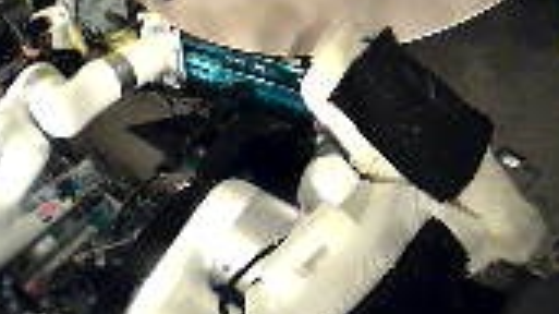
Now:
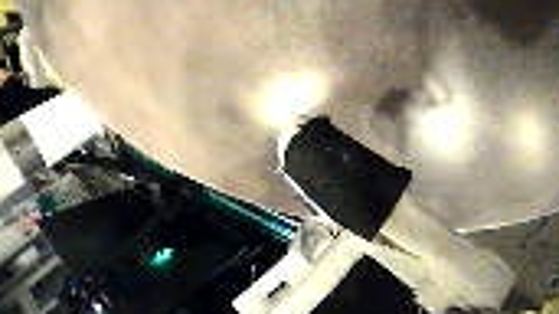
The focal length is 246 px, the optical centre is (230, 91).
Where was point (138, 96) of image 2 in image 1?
[238, 8]
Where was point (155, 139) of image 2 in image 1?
[244, 33]
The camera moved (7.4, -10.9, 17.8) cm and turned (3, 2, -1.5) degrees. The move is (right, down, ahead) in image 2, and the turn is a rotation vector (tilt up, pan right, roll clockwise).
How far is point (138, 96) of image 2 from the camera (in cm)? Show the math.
Match in image 1: (238, 8)
Lens distortion: small
With the camera's turn undone = (238, 8) rotated by (-3, -2, 1.5) degrees = (231, 22)
Parallax in x = 231 − 138 = 93 px
Pixels from centre = 231 − 230 = 1 px
Depth = (focal length × move right − pixels from centre × move ahead) ÷ parallax = (246 × 7.4 − 1 × 17.8) ÷ 93 = (1820.4 − 17.8) ÷ 93 = 1802.6 ÷ 93 = 19.4 cm
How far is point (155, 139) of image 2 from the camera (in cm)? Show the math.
Match in image 1: (244, 33)
Lens distortion: small
With the camera's turn undone = (244, 33) rotated by (-3, -2, 1.5) degrees = (237, 47)
Parallax in y = 47 − 139 = -92 px
Pixels from centre = 47 − 91 = -44 px
Depth = (focal length × move down − pixels from centre × move ahead) ÷ parallax = (246 × (-10.9) − (-44) × 17.8) ÷ (-92) = (-2681.4 − (-783.2)) ÷ (-92) = -1898.2 ÷ (-92) = 20.6 cm
